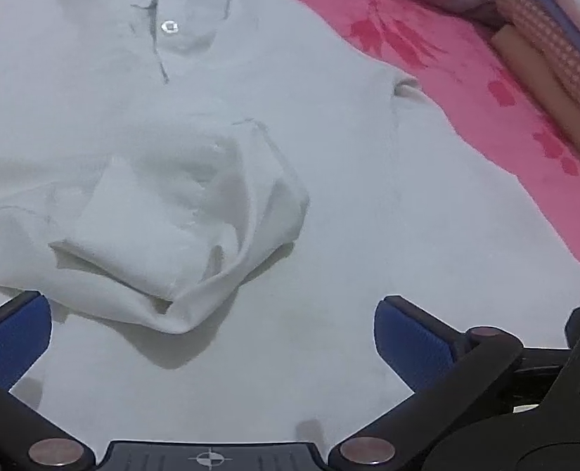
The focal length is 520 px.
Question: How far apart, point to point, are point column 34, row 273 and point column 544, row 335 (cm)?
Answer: 25.2 cm

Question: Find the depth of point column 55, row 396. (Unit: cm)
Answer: 15.7 cm

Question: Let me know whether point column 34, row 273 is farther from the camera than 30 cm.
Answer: no

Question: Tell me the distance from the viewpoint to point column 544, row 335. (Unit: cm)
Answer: 26.2 cm

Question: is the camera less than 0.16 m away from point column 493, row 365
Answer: yes

